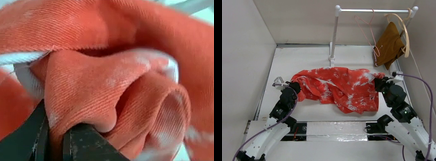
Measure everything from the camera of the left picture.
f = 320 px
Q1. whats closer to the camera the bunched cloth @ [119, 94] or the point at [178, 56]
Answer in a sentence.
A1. In the comparison between the bunched cloth @ [119, 94] and the point at [178, 56], the closer to the camera is the bunched cloth @ [119, 94].

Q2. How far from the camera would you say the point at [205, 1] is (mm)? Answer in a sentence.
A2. The distance between the lens and the point at [205, 1] is 492mm.

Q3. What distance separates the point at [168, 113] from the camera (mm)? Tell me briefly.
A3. The point at [168, 113] is at a depth of 147mm.

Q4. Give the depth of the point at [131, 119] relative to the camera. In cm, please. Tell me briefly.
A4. The point at [131, 119] lies at roughly 12.9cm from the camera.

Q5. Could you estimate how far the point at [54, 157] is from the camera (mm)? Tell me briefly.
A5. From the lens, the point at [54, 157] is about 105mm away.

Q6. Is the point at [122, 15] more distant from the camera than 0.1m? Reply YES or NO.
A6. YES

